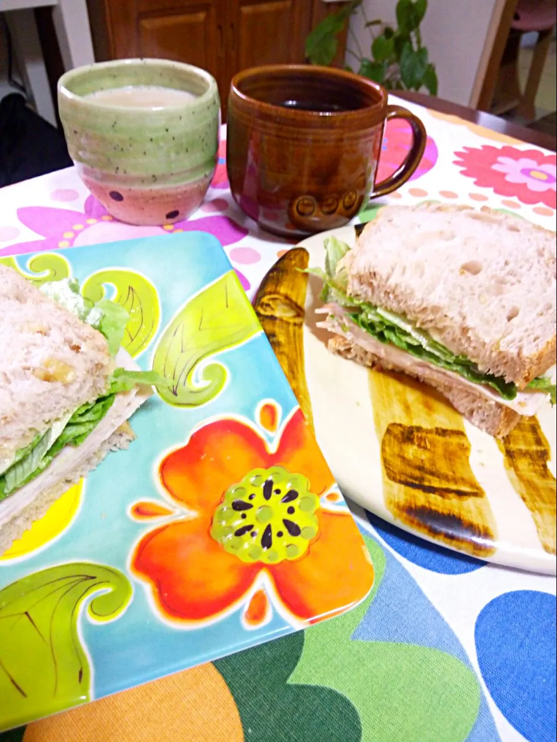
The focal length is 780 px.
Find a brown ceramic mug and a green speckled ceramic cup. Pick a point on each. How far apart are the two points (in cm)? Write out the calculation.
Brown ceramic mug: pixel (310, 146), depth ~ 40.7 cm
Green speckled ceramic cup: pixel (143, 137), depth ~ 40.6 cm
Difference in the image plane ~ 8.7 cm
Depth difference = 40.7 - 40.6 = 0.1 cm
Total distance = sqrt(difference in the image plane**2 + depth difference**2) = sqrt(8.7**2 + 0.1**2) = 8.7 cm
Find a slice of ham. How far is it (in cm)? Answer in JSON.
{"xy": [420, 366], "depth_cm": 38.3}
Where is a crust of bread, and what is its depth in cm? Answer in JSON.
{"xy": [457, 397], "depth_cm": 37.3}
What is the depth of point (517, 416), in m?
0.358
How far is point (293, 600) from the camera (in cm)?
28.0
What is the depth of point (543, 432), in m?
0.363
